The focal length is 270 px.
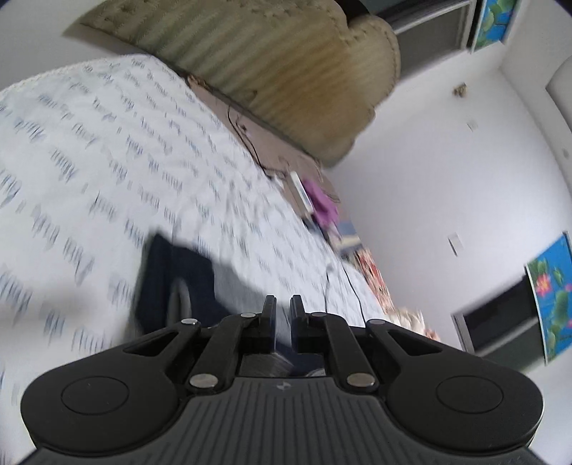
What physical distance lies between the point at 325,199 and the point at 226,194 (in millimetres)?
770

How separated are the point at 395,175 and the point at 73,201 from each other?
2.39m

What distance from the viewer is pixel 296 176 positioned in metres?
1.03

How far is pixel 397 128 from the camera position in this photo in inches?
85.14

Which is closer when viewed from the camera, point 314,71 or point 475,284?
point 314,71

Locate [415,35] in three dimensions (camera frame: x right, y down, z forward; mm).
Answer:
(728, -1091, 1006)

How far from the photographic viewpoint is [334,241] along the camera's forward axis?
1.08 meters

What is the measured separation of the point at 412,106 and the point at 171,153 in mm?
2208

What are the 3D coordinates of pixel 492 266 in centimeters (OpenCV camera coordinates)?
(188.7, 26.7, 183.5)

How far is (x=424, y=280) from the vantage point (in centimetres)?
210.2

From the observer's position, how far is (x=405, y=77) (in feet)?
4.59

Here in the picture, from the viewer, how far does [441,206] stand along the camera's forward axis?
2032 mm

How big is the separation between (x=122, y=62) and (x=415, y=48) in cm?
152.9

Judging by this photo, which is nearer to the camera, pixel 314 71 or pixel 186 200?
pixel 186 200

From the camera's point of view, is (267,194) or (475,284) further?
(475,284)

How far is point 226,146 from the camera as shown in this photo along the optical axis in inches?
21.46

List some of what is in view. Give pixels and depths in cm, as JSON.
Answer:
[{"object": "purple cloth", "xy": [321, 204], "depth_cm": 111.5}, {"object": "olive padded headboard", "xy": [286, 72], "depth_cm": 88.1}, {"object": "small dark navy garment", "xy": [167, 282], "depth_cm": 25.7}, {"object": "white bedsheet", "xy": [107, 161], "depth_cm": 24.9}]

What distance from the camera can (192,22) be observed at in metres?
0.51
